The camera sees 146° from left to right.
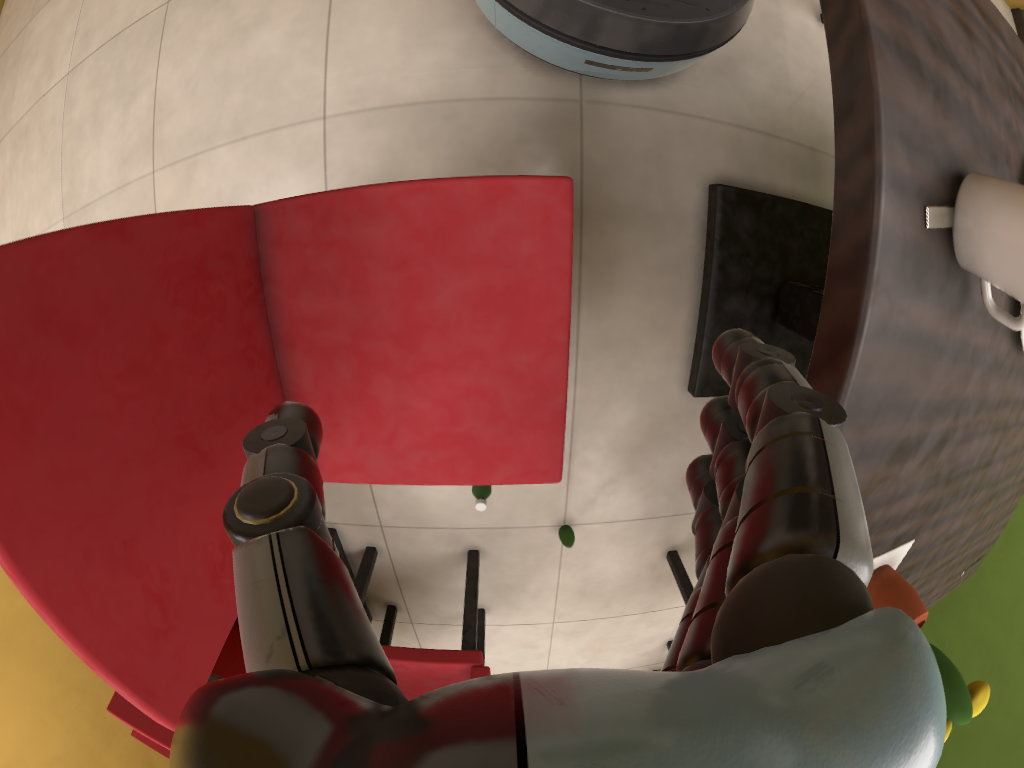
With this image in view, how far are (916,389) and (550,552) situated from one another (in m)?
1.230

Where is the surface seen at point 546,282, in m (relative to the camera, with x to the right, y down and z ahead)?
(0.042, -0.124, 0.480)

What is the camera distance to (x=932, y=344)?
0.202 metres

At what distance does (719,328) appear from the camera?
926mm

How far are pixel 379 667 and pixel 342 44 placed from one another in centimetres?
111.1

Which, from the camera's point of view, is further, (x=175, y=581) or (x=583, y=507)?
(x=583, y=507)

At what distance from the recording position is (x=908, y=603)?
0.252 meters

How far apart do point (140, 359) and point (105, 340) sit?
0.046 m

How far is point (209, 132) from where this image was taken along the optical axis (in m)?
0.703

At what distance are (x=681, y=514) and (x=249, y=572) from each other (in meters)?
1.398

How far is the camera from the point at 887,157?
14.8 centimetres

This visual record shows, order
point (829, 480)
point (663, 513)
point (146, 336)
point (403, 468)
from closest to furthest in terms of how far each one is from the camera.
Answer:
point (829, 480) → point (146, 336) → point (403, 468) → point (663, 513)

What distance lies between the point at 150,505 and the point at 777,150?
53.69 inches

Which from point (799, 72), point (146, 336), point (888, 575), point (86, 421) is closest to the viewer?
point (86, 421)

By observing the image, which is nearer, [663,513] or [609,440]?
[609,440]

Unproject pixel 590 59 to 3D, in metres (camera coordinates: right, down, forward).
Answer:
(0.150, -0.622, 0.586)

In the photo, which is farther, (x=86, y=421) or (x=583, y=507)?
(x=583, y=507)

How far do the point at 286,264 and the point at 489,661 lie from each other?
1.904 meters

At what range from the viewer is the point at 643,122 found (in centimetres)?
76.6

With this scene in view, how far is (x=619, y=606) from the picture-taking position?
4.767 feet

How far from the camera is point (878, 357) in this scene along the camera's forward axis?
0.206 m

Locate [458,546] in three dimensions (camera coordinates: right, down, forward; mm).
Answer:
(-179, 543, 1264)

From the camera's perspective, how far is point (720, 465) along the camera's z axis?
0.124 meters
